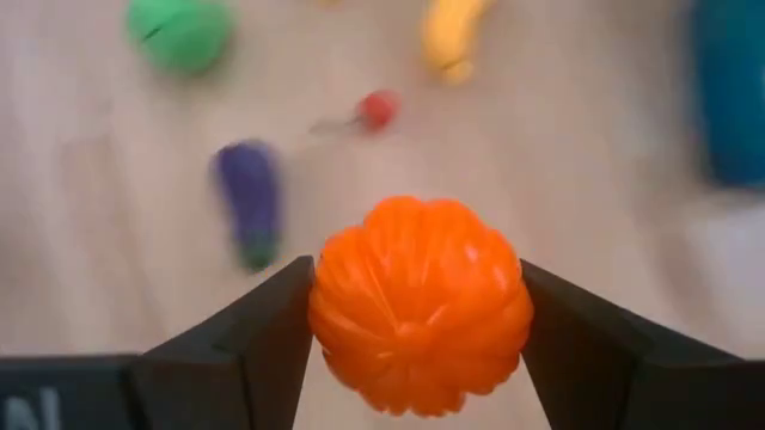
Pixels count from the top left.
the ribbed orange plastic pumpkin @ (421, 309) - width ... 2 in
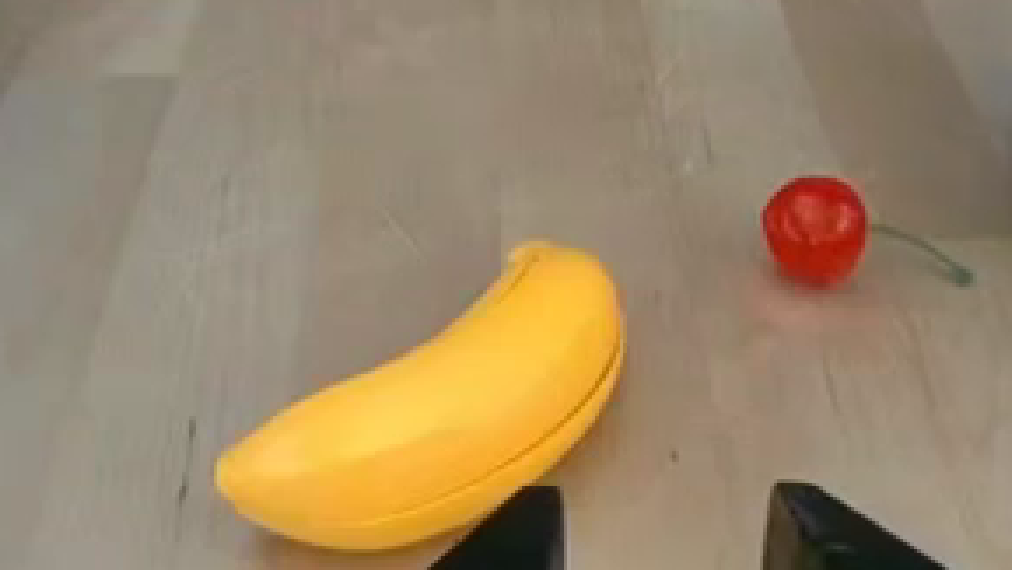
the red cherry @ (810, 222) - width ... 1 in
